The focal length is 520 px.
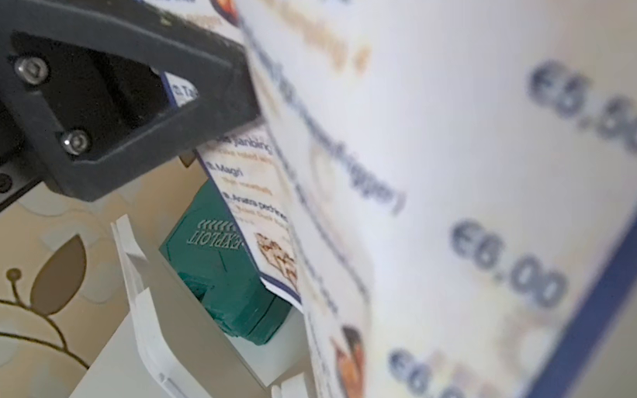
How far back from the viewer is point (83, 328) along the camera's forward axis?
2.602ft

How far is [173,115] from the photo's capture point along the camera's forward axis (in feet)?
0.489

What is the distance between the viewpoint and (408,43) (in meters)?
0.055

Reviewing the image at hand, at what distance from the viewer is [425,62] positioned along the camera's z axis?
0.054 metres

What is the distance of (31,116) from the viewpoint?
0.535 feet

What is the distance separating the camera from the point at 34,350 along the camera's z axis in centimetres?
75.3

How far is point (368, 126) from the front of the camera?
6.1cm

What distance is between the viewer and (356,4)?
0.059 meters

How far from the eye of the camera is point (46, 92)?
160 mm
